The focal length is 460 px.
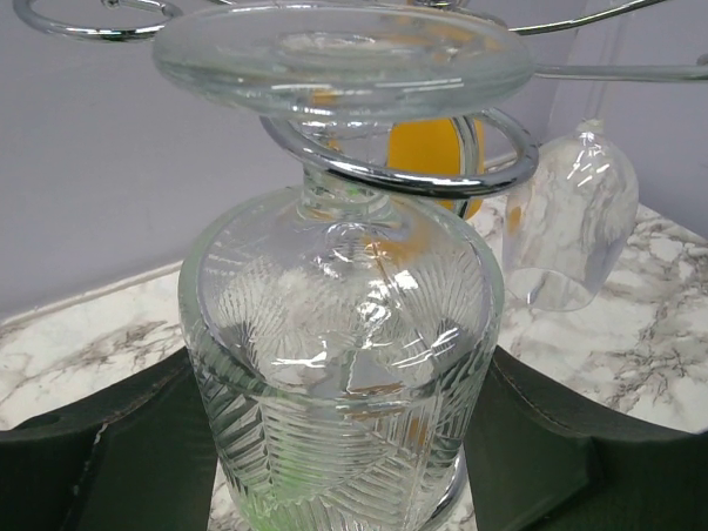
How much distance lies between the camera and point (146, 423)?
8.7 cm

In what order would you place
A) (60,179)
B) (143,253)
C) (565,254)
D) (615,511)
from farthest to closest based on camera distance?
(143,253) > (60,179) > (565,254) > (615,511)

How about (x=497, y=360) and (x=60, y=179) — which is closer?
(x=497, y=360)

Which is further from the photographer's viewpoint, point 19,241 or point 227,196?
point 227,196

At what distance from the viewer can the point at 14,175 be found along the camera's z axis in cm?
41.4

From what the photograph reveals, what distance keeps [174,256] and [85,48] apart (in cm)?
23.7

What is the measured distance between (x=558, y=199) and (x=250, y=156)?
0.376 m

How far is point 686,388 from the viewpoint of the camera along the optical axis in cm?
43.2

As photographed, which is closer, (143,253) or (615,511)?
(615,511)

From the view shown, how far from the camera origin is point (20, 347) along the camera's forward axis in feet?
1.481

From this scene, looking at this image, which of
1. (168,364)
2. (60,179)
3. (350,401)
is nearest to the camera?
(350,401)

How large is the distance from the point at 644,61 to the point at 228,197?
610 mm

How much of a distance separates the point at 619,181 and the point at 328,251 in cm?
22.5

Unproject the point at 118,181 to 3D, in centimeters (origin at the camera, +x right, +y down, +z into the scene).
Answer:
(-23.7, -8.4, 46.7)

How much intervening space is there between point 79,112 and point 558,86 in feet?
2.332

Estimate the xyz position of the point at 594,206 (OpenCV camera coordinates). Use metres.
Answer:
(0.132, -0.033, 0.249)

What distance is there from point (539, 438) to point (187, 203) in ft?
1.674

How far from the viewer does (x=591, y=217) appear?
251 millimetres

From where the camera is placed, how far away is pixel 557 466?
0.219ft

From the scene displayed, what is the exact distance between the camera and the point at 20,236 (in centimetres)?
44.7

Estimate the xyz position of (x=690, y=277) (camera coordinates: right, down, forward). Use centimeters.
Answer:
(41.8, 1.5, 55.5)

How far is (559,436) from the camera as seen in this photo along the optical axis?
6.5 cm

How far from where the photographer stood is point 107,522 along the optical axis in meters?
0.074
